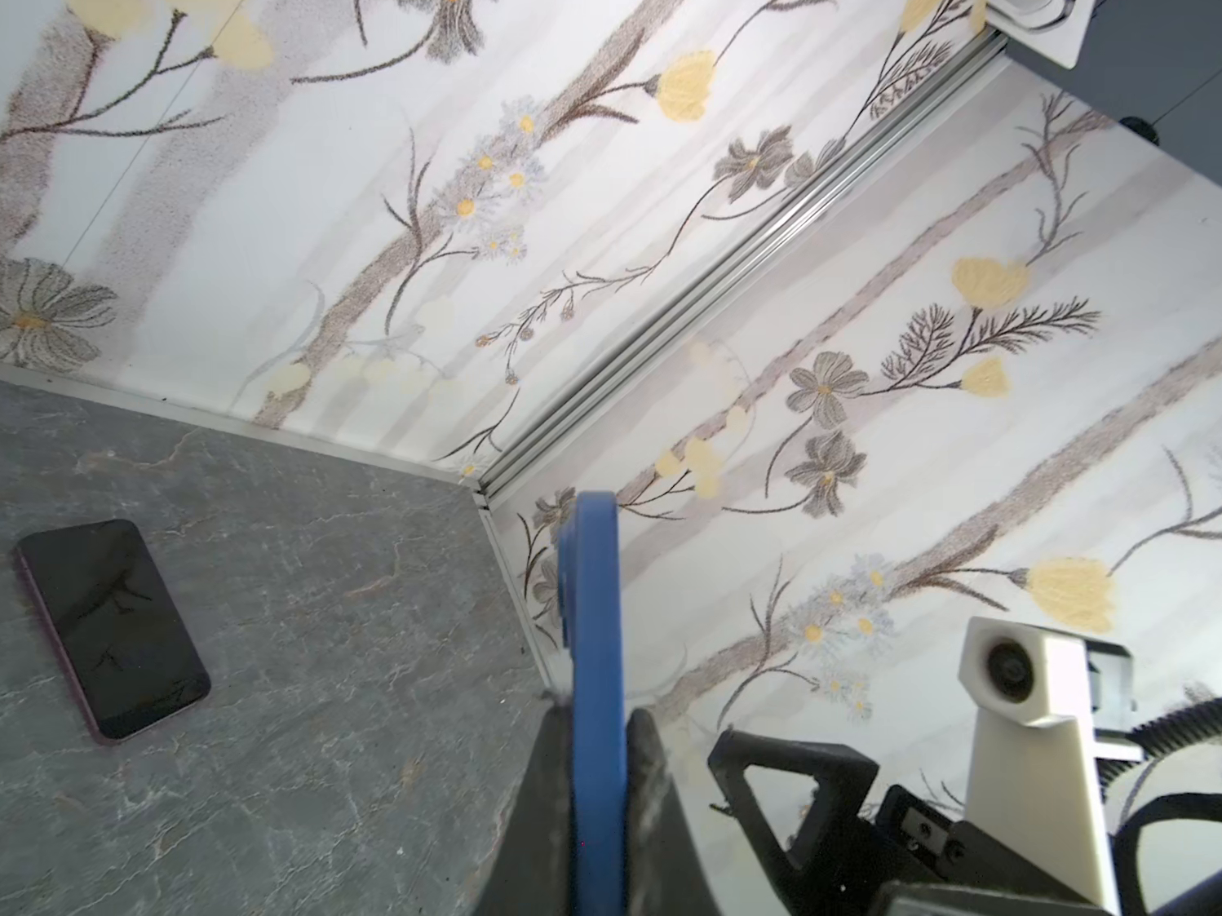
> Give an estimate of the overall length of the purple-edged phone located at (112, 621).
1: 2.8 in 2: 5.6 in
2
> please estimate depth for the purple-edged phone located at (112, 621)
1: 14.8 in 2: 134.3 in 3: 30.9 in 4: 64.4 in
1
